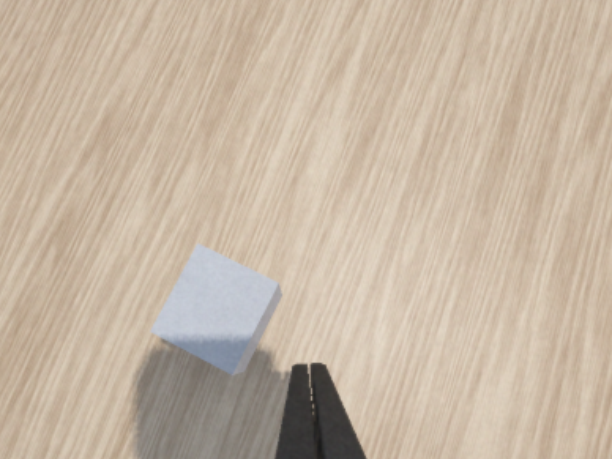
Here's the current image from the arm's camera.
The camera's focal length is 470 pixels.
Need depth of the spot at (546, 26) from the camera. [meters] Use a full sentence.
In camera coordinates, the spot at (546, 26) has a depth of 0.209 m.
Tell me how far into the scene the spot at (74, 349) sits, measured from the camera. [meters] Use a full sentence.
The distance from the camera to the spot at (74, 349) is 0.170 m.
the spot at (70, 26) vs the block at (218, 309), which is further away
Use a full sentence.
Between the spot at (70, 26) and the block at (218, 309), the more distant from the lens is the spot at (70, 26).
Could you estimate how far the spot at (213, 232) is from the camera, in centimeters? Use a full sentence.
Along the camera's viewing axis, the spot at (213, 232) is 18.3 cm out.
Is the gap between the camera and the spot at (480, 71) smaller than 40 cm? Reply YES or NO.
YES
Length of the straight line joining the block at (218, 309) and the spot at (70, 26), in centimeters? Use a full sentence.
Measured point to point, the block at (218, 309) and the spot at (70, 26) are 15.4 cm apart.
